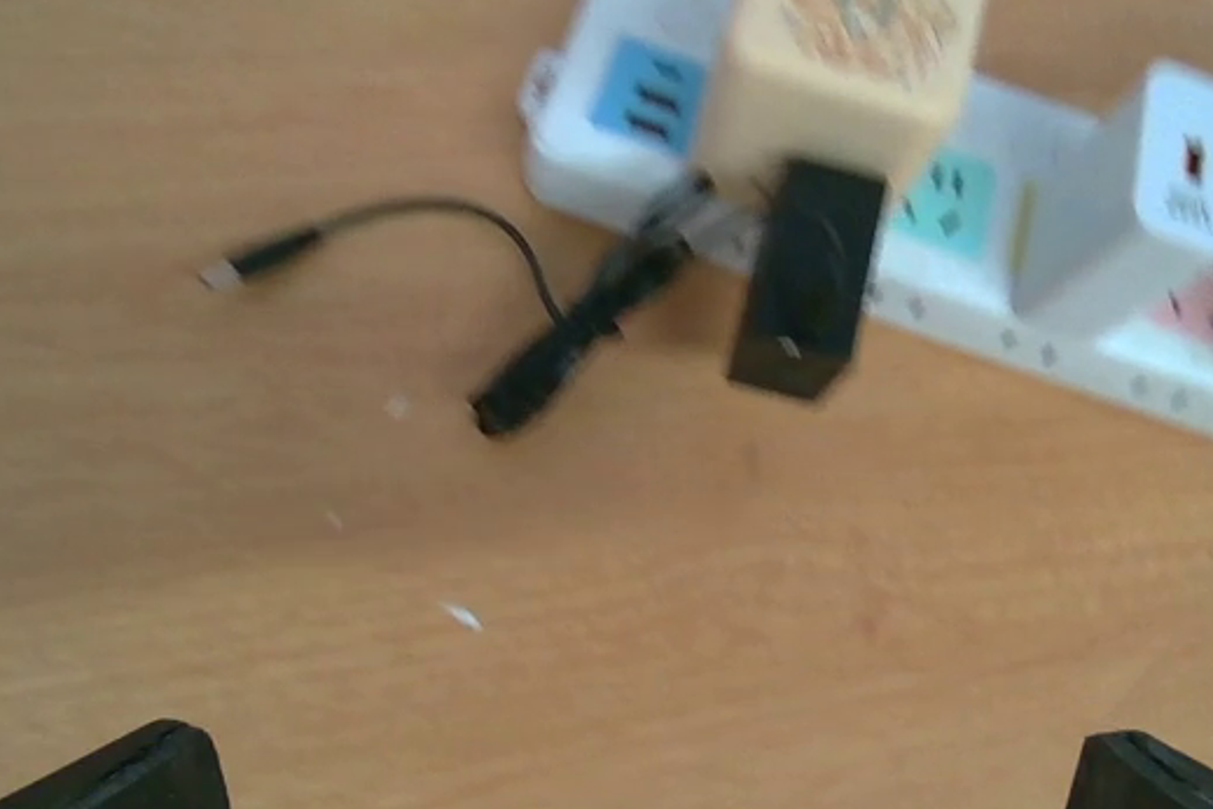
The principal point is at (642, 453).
> Assuming the axes x right, y up, z forward, what is the location of the white charger in centimetres relative to the camera?
(11.5, 5.6, 20.9)
